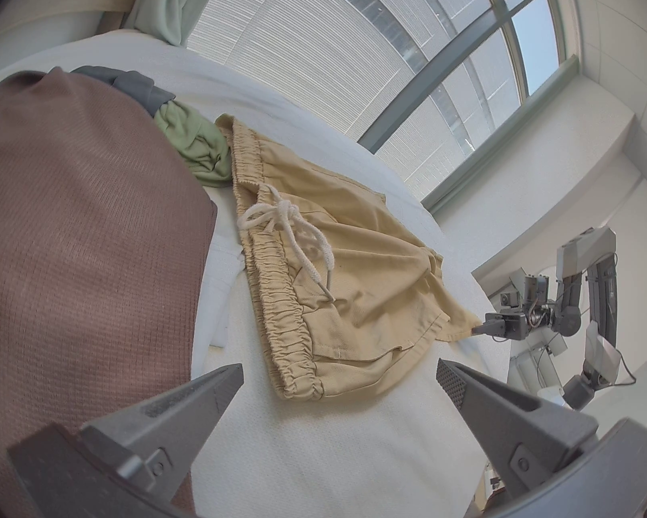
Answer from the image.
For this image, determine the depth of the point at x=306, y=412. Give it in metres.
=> about 0.121 metres
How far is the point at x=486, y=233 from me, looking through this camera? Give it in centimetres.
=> about 153.3 centimetres
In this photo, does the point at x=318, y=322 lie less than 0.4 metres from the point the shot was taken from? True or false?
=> true
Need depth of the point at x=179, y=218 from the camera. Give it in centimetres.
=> about 12.8 centimetres
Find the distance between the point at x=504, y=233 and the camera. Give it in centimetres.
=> about 141.9 centimetres
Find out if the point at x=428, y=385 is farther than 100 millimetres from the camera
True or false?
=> true
